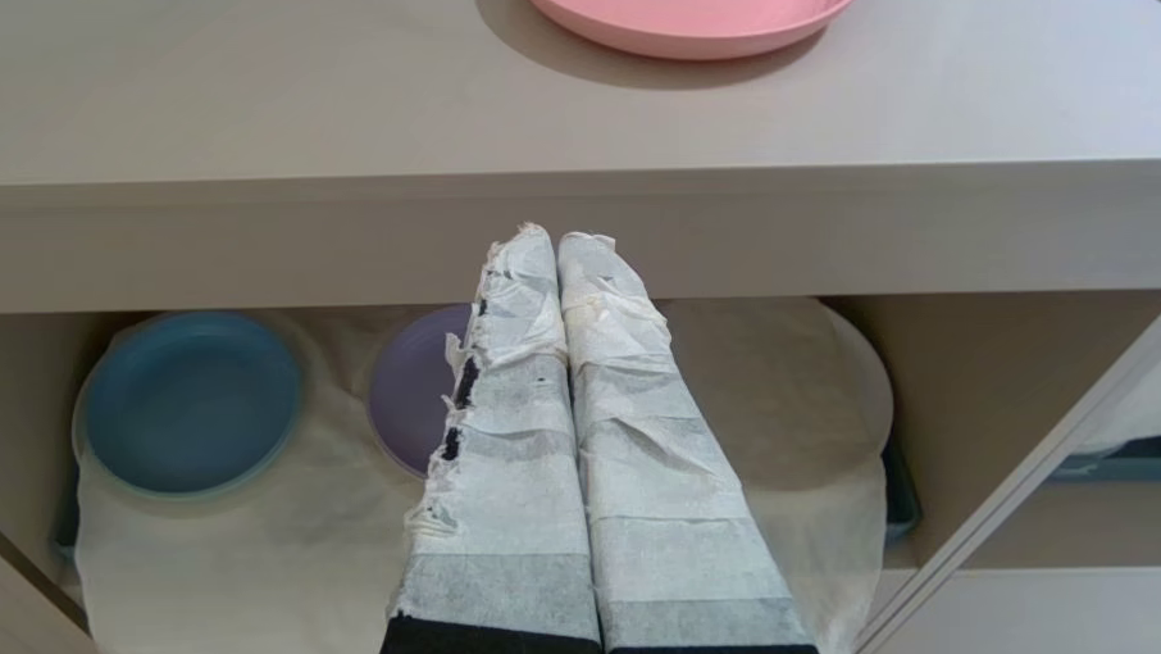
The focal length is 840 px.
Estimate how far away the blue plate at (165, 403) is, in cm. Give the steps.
True size ~ 19.4 cm
Edges: (82, 403), (301, 403)
Apparent size = 301 - 82 = 219 px
Distance = focal length * true size / apparent size = 840 * 19.4 / 219 = 74.4 cm
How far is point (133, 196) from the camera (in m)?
0.37
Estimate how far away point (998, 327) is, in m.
0.63
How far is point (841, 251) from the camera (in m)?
0.42
